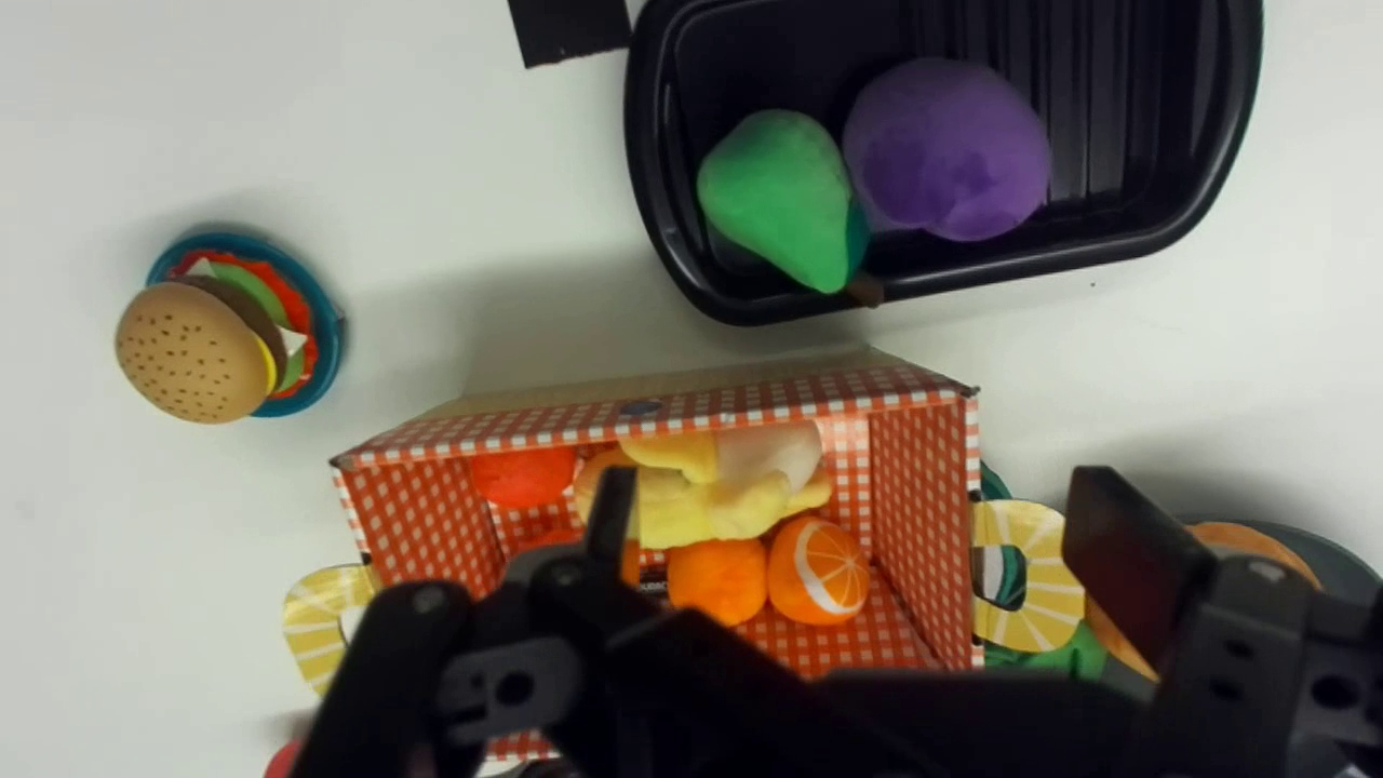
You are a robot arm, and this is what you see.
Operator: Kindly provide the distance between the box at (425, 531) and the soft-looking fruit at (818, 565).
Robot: Measured in 3D, the distance from the box at (425, 531) to the soft-looking fruit at (818, 565) is 19.6 cm.
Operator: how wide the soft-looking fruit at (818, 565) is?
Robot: For the soft-looking fruit at (818, 565), the width is 5.2 cm.
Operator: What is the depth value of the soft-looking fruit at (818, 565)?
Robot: The distance from the camera to the soft-looking fruit at (818, 565) is 40.5 cm.
